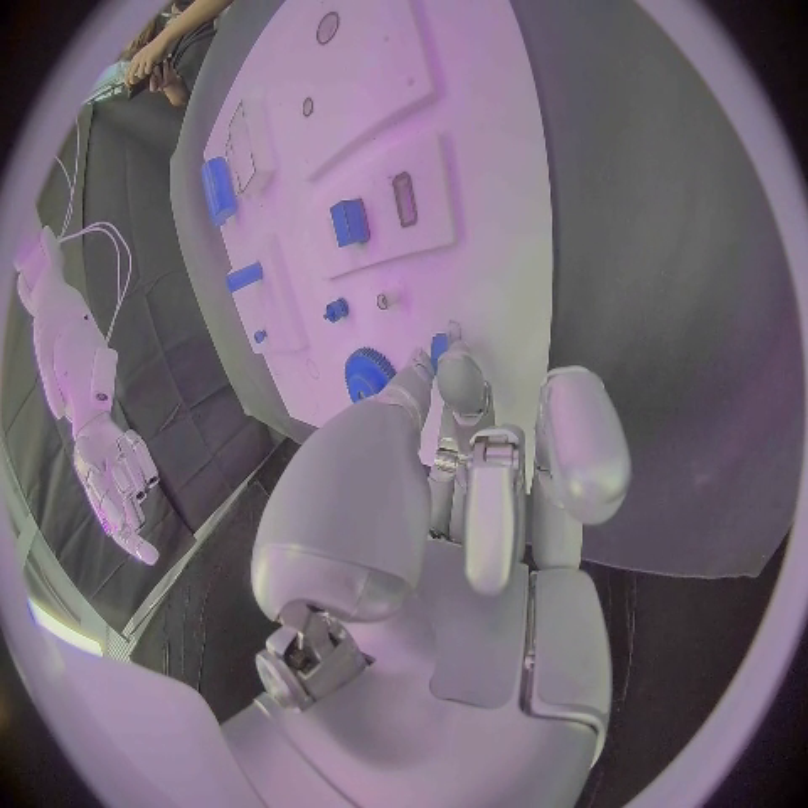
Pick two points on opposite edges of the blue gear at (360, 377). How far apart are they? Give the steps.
Real size: about 4.3 cm
Opposite edges: (348, 390), (383, 355)
Size in the image = sqrt((383 - 348)^2 + (390 - 355)^2) = 49 px
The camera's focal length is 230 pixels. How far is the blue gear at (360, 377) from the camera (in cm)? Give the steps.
Depth = focal length * real size / size in the image = 230 * 4.3 / 49 = 20.2 cm
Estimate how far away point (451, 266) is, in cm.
12.3
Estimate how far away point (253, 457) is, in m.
1.207
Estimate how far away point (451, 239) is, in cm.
10.9
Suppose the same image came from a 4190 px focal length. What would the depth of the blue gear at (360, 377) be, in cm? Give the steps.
Depth = focal length * real size / size in the image = 4190 * 4.3 / 49 = 367.7 cm
